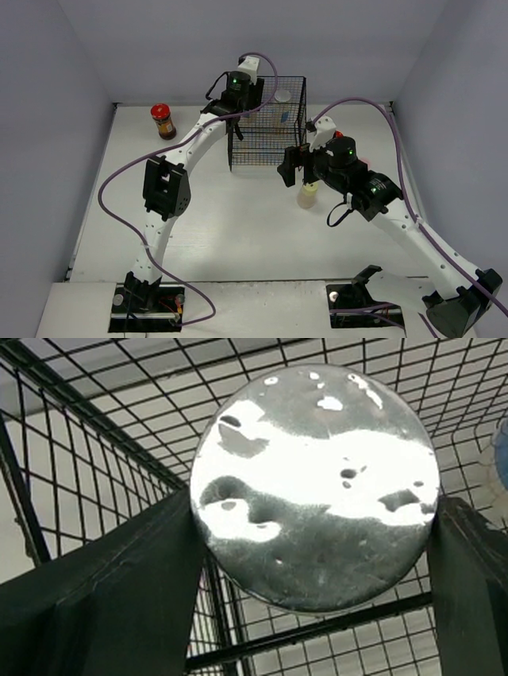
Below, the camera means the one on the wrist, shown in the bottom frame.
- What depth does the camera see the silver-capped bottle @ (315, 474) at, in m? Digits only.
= 0.130
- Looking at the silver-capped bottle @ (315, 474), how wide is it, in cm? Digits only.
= 5.5
